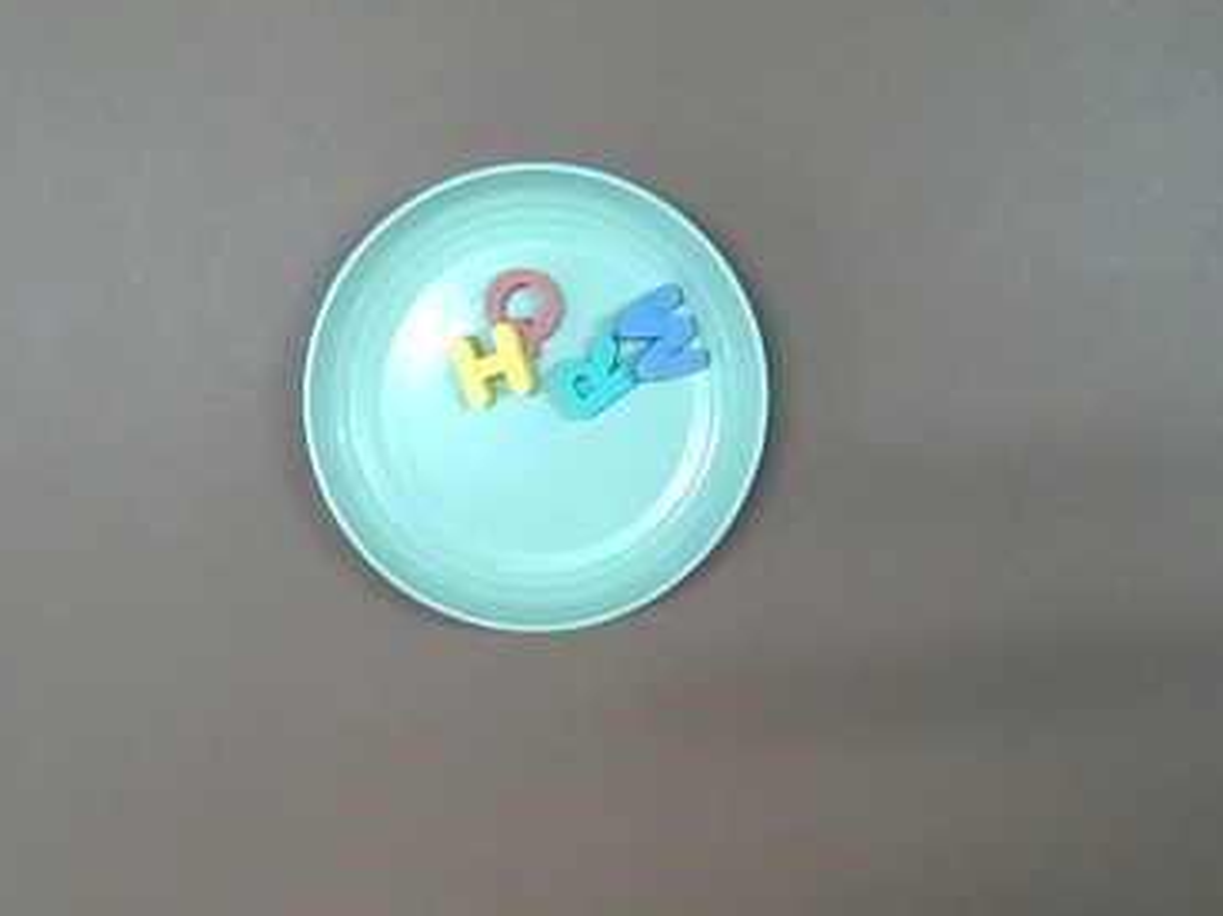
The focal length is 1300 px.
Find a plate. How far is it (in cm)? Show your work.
Pixel: (531, 471)
Endpoints: (536, 164), (536, 631)
Apparent span = 631 − 164 = 467 px
Physical span ≈ 19.9 cm
Depth = focal length × physical span / apparent span = 1300 × 19.9 / 467 = 55.4 cm
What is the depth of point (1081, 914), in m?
0.62
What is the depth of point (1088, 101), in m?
0.55
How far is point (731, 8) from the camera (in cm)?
54.4
